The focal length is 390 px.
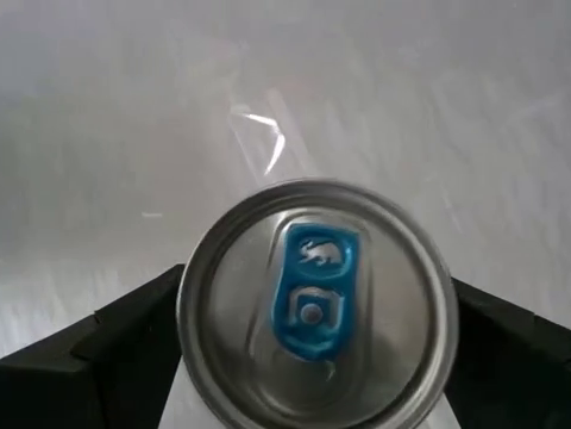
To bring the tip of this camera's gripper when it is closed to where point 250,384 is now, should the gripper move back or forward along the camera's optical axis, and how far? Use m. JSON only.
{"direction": "back", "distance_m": 0.029}

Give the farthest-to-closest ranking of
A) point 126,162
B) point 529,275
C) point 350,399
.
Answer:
1. point 126,162
2. point 529,275
3. point 350,399

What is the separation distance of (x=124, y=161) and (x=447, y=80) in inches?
7.48

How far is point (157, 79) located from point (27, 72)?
0.292 ft

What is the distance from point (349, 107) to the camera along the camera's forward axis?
0.714 ft

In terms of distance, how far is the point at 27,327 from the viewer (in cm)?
21.5

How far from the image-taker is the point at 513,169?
0.673 feet

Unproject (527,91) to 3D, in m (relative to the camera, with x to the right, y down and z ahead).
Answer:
(0.130, -0.066, 0.210)

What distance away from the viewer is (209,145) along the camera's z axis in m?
0.222

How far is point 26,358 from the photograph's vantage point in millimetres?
56

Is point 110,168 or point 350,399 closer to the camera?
point 350,399

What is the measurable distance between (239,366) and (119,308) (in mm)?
28

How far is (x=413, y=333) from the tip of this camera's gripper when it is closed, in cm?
3.5

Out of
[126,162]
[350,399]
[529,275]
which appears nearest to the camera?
[350,399]

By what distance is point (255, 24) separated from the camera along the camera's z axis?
9.07 inches

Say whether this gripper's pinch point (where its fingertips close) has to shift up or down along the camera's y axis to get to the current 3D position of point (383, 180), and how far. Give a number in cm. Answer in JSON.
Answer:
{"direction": "up", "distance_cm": 3.8}

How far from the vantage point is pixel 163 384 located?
84 millimetres

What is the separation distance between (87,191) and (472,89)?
22.7cm

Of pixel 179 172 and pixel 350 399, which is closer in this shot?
pixel 350 399

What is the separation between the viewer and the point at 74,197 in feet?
0.737

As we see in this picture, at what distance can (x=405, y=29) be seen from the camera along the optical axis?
22.2 cm

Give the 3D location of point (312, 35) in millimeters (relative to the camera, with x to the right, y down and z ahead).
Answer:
(15, -105, 226)

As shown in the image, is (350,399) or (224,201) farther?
(224,201)

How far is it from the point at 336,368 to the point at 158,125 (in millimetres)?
189

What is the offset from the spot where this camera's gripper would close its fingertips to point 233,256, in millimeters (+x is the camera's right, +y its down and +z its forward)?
(-18, -10, -20)

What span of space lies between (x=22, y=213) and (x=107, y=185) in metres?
0.057

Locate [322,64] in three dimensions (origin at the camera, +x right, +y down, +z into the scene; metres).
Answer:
(0.021, -0.086, 0.223)
